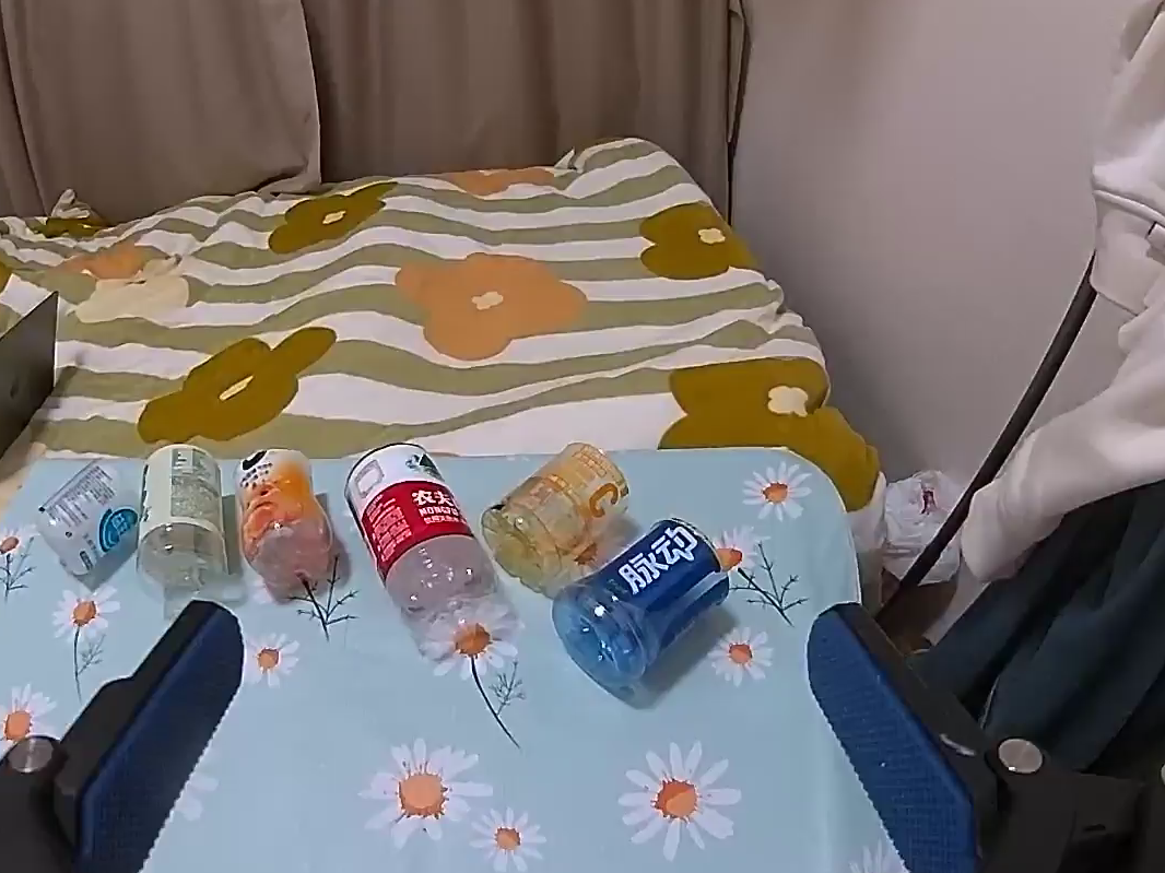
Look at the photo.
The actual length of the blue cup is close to 4.0 inches.
